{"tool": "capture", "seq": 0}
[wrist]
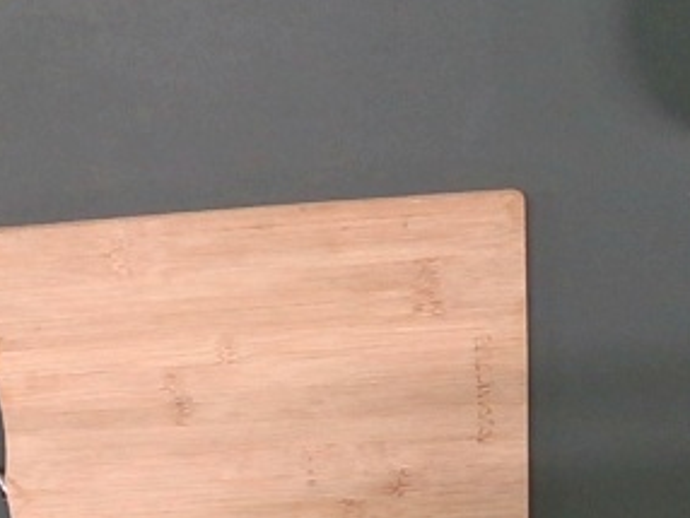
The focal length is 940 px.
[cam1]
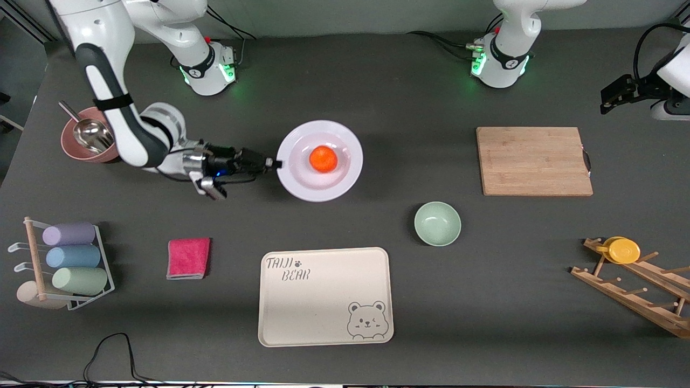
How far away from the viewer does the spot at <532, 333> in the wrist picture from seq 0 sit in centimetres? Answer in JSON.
{"result_cm": 58.0}
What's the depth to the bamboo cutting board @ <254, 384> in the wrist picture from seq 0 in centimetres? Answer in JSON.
{"result_cm": 56.7}
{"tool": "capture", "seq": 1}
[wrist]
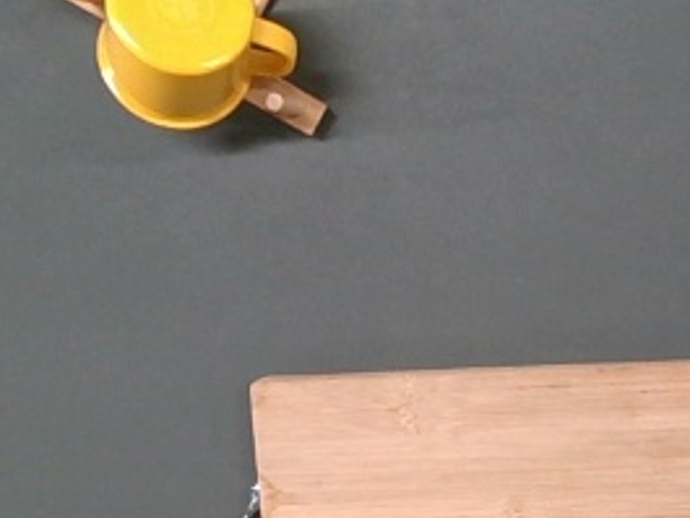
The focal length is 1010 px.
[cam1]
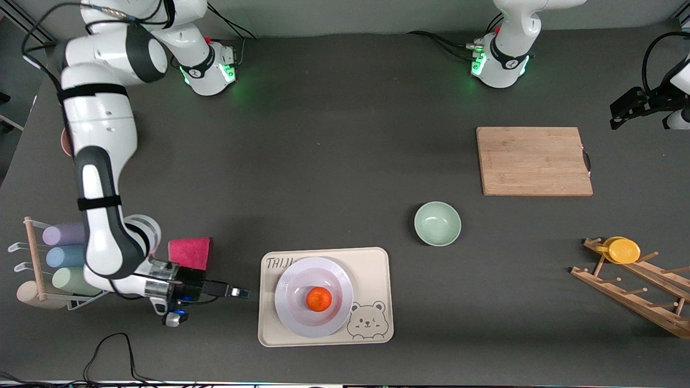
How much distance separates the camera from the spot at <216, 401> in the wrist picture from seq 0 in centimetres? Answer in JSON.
{"result_cm": 56.8}
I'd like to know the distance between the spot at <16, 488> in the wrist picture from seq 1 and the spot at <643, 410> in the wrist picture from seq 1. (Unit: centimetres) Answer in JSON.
{"result_cm": 38.3}
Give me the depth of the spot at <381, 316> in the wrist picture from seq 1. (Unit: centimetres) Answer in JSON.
{"result_cm": 58.7}
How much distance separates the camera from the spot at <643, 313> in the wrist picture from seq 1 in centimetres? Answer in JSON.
{"result_cm": 55.1}
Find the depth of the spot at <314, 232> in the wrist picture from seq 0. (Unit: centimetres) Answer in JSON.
{"result_cm": 55.4}
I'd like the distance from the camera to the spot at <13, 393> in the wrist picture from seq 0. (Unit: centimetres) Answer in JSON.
{"result_cm": 56.3}
